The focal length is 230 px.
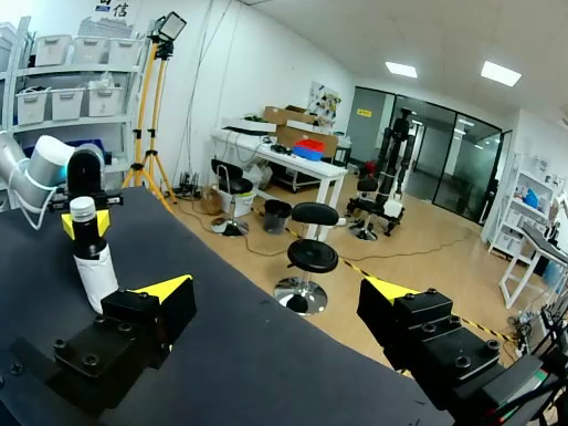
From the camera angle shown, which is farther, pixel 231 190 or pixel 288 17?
pixel 288 17

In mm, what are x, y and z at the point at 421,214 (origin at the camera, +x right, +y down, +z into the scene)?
(2496, 48, 3705)

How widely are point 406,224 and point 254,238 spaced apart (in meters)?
2.31

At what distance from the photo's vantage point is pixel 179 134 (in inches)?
92.41

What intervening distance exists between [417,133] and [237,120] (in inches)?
160.98

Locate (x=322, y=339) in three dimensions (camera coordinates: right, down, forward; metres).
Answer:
(0.066, 0.218, 0.357)

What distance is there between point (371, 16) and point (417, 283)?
2973 millimetres

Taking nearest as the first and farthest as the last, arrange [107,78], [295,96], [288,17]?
[107,78]
[288,17]
[295,96]

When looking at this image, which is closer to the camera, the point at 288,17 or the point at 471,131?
the point at 288,17

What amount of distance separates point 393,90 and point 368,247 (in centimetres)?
421.5

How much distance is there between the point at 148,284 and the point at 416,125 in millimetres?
5492

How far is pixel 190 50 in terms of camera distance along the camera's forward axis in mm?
1948

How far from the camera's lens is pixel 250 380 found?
10.66 inches

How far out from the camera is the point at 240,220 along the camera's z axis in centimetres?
235.0

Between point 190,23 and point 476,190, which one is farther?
point 476,190

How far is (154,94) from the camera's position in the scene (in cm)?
185.4

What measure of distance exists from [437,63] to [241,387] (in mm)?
4115

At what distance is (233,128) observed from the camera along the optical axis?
7.740 feet

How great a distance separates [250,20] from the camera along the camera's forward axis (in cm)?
226.7

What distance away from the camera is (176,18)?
3.767ft

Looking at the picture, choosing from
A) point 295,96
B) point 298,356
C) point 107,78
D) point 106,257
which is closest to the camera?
point 106,257

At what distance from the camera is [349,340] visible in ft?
4.03

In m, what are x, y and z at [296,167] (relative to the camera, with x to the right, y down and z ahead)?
(0.106, -0.374, 1.900)
